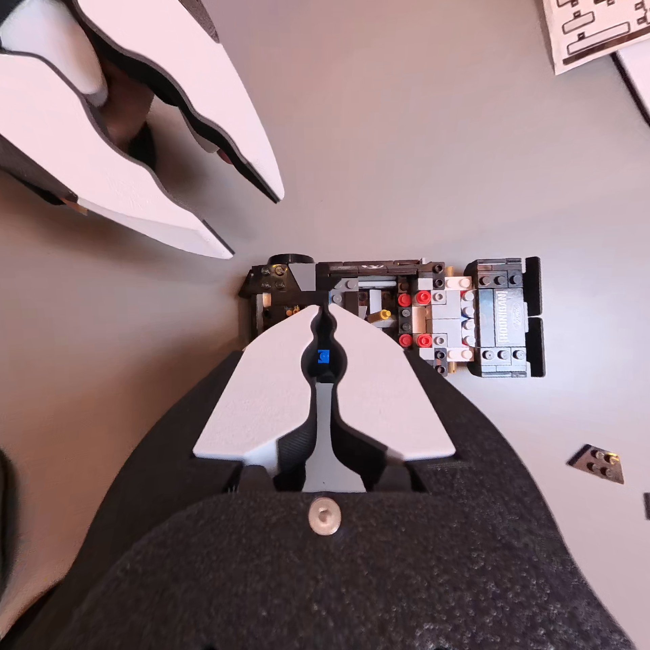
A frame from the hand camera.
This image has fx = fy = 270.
Along the viewing direction, how far away is the surface at 300,307 (centimeters)? No need to be exact. Just the number.
15
whats closer to the camera the surface at 67,367 or the surface at 154,36
surface at 154,36
which one closer to camera, the surface at 186,418 or the surface at 476,193?
surface at 186,418
Say the depth of the surface at 227,343. Answer in centimeters. No need to be exact. Just the number.
18
camera to the surface at 18,381 distance pls
Answer in centimeters. No need to be exact. Just the number.
19
Estimate how far the surface at 300,307 lies from the surface at 18,381 in the physical scene. Answer in centimeters. No need to be exact. Just the number.
20
